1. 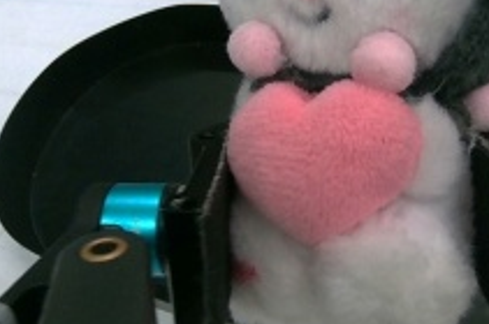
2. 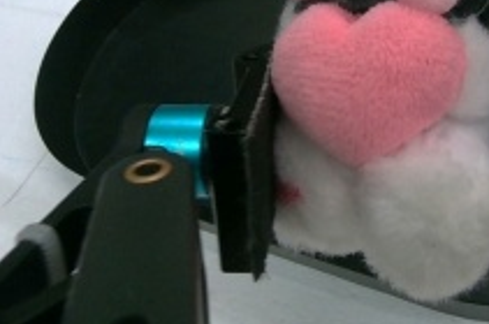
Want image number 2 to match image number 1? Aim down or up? up
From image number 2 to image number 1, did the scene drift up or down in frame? down
